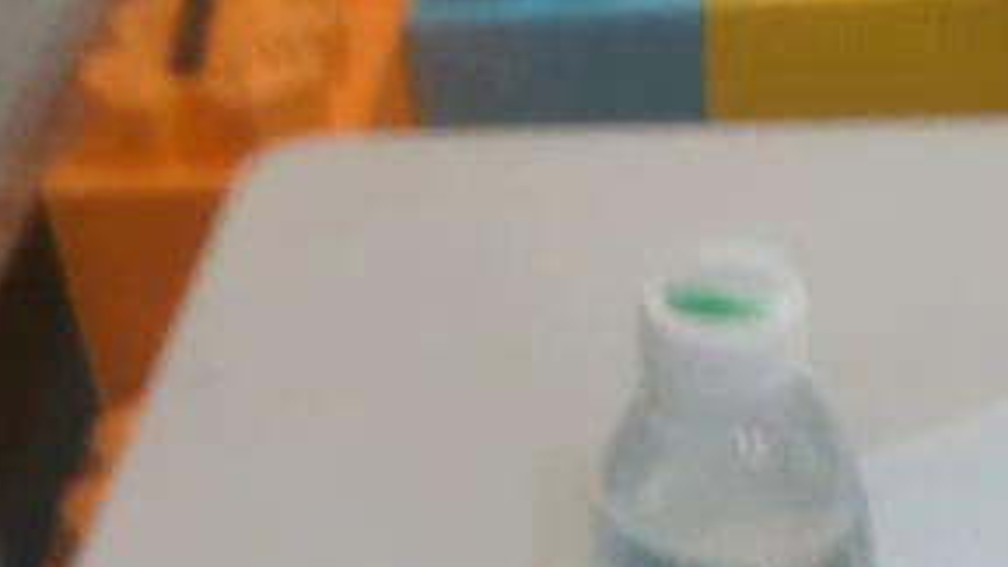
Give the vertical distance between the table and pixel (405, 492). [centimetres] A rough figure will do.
0

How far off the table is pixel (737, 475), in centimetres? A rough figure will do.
15

